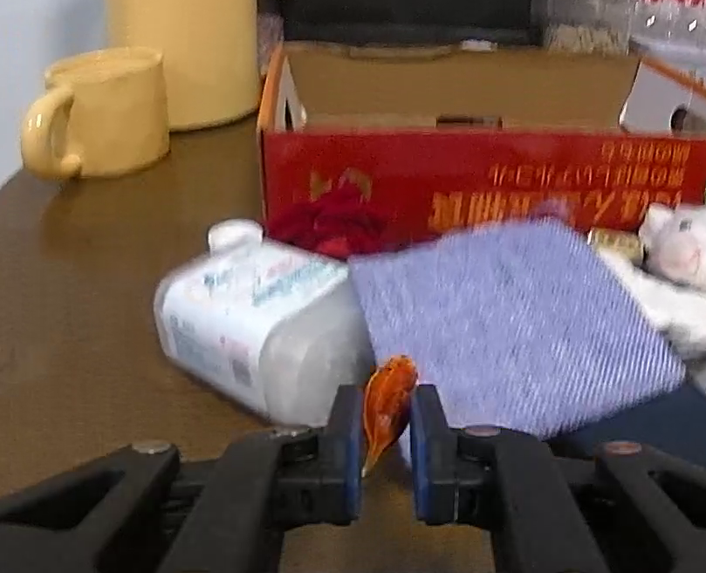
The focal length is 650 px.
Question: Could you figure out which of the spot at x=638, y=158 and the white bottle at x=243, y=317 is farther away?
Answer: The spot at x=638, y=158

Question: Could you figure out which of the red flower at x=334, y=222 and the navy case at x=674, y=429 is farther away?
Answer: The red flower

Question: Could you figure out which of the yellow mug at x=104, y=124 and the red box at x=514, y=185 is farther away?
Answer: The yellow mug

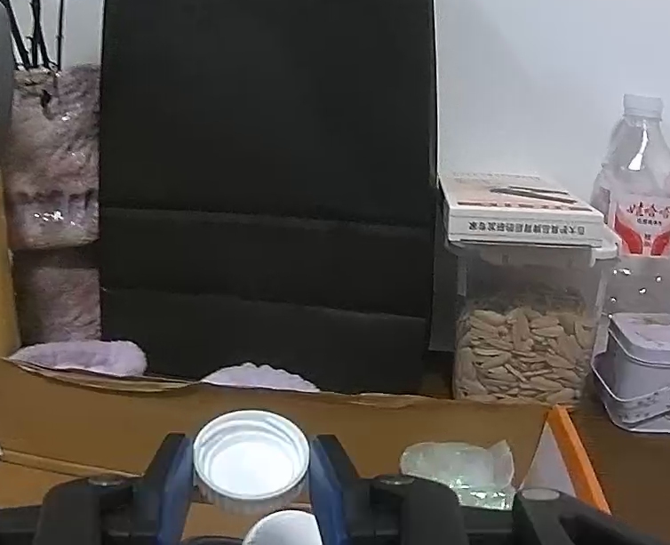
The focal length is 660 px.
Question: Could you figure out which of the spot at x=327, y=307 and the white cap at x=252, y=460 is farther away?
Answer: The spot at x=327, y=307

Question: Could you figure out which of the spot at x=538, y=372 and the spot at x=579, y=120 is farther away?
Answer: The spot at x=579, y=120

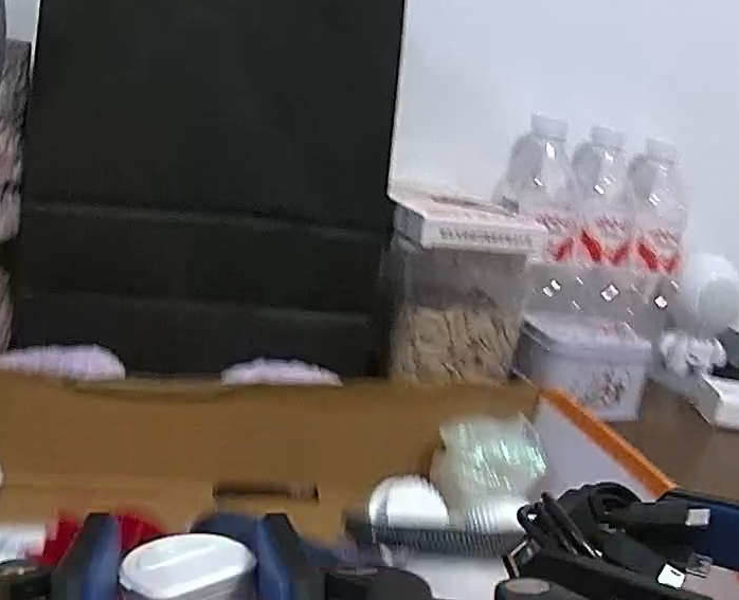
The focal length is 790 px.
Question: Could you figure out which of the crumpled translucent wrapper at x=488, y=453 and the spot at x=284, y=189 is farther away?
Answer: The spot at x=284, y=189

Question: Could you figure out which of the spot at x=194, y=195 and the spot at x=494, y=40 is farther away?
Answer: The spot at x=494, y=40

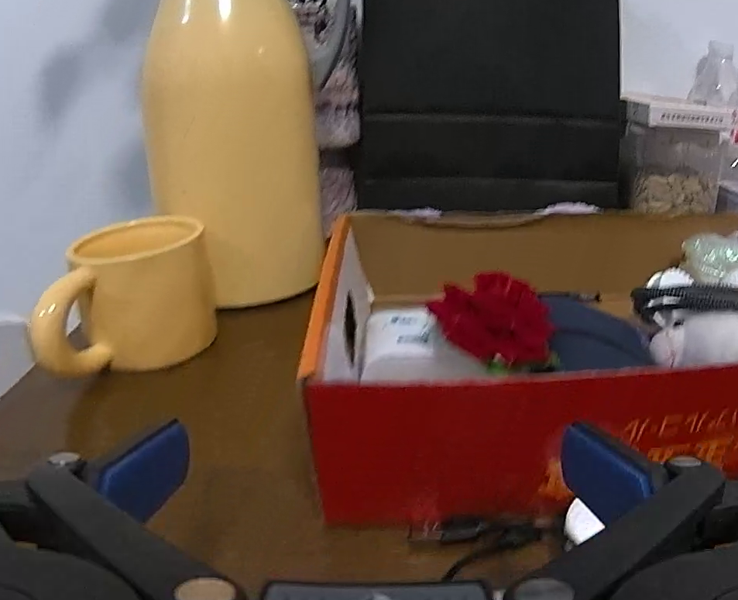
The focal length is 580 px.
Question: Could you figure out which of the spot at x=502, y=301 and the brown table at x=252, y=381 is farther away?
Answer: The brown table at x=252, y=381

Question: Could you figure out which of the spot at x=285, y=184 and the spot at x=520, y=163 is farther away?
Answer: The spot at x=520, y=163

